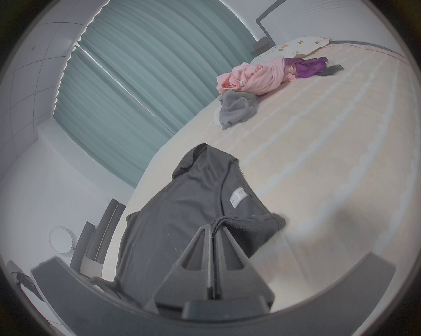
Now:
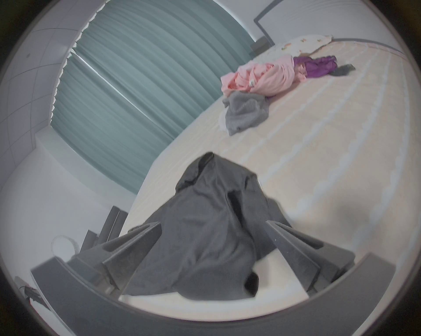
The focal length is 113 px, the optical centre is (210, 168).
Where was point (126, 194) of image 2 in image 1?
[125, 187]
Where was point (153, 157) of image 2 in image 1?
[153, 151]
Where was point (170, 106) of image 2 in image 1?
[172, 102]
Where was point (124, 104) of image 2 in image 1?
[126, 99]
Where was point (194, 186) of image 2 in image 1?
[188, 173]
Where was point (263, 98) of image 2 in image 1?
[254, 96]
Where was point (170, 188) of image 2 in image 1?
[167, 176]
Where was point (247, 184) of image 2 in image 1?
[230, 168]
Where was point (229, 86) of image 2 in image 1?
[224, 85]
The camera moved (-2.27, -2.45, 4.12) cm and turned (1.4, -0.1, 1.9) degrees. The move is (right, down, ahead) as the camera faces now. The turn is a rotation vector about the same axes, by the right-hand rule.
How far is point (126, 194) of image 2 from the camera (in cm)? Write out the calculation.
Same point in image 1: (125, 187)
Lens distortion: too large to triangulate
Depth ≈ 201.3 cm
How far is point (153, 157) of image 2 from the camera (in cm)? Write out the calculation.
Same point in image 1: (153, 151)
Lens distortion: small
With the camera's turn undone = (153, 151) rotated by (-1.4, 0.1, -1.9) degrees = (153, 156)
Disparity in y = 156 - 157 = -1 px, too small to triangulate
Depth ≈ 172.0 cm
